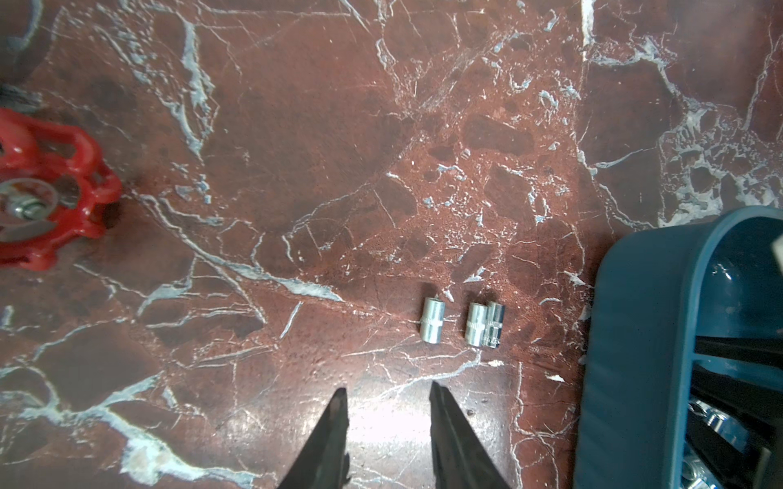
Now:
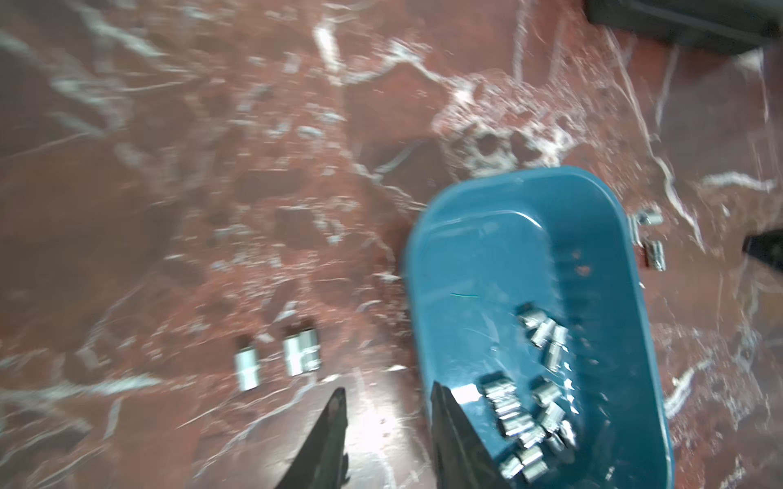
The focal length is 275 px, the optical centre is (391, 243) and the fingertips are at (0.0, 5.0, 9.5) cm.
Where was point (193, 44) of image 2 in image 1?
out of view
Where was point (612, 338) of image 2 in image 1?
out of view
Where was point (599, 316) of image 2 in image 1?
out of view
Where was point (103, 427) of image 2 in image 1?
[279, 326]
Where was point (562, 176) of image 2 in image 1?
out of view
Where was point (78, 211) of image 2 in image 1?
[322, 92]
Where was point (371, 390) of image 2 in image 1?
[527, 392]
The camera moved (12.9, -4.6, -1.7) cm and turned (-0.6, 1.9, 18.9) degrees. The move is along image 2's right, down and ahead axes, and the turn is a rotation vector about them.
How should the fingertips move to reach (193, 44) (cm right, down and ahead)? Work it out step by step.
Match in image 1: out of view, so can't triangulate
Depth by eye ~ 19.6 cm
Right of the camera ~ -14.1 cm
Down from the camera ~ -13.4 cm
From the fingertips = (right, down, depth) - fingertips = (-14.1, -13.4, 19.6) - (0.0, 5.0, 9.5) = (-14.1, -18.4, 10.1) cm
If I closed now, would that point be between the fingertips? no
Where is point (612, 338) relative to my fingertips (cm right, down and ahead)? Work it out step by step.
Match in image 1: out of view, so can't triangulate
Depth by eye ~ 21.6 cm
Right of the camera ~ 17.5 cm
Down from the camera ~ 7.0 cm
From the fingertips = (right, down, depth) - fingertips = (17.5, 7.0, 21.6) - (0.0, 5.0, 9.5) = (17.5, 2.0, 12.1) cm
If I closed now, would that point be between the fingertips? no
